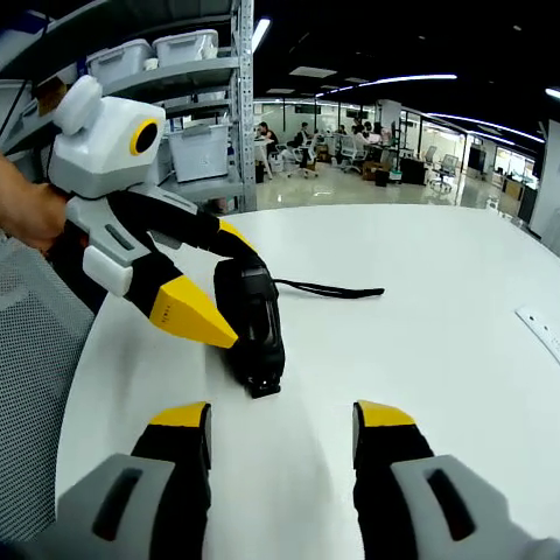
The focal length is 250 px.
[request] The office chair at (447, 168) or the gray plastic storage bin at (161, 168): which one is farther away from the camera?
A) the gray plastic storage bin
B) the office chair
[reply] B
